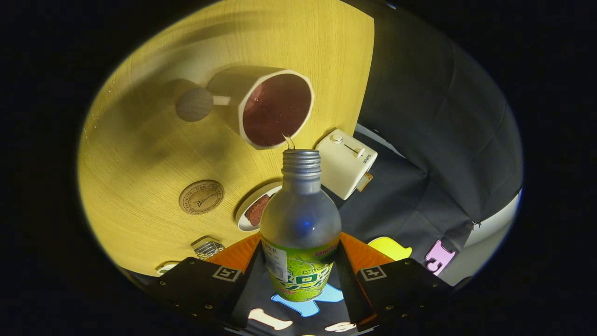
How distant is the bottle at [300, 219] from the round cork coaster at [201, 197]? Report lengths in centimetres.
About 22.8 centimetres.
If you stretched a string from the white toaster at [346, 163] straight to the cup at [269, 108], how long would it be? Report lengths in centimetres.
About 27.8 centimetres.
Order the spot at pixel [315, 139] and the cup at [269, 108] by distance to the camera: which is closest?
The cup at [269, 108].
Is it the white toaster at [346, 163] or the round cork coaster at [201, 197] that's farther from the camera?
The white toaster.
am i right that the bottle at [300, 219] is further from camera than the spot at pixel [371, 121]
No.
